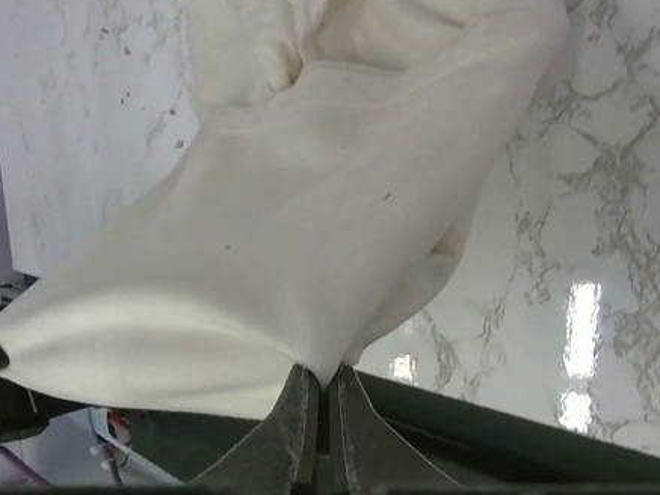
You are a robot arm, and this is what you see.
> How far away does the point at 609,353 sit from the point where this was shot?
about 24.5 centimeters
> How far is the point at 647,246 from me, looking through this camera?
about 23.1 centimeters
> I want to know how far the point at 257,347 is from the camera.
about 15.6 centimeters
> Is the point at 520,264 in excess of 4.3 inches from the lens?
yes
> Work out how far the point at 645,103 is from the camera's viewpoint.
about 22.7 centimeters
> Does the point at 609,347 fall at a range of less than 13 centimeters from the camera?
no
